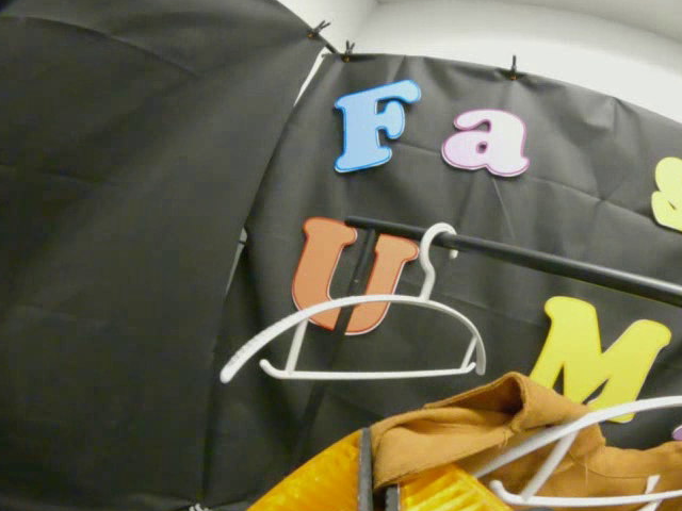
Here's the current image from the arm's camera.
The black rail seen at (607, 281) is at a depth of 8 inches.
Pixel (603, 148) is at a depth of 25 inches.
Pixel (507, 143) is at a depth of 29 inches.
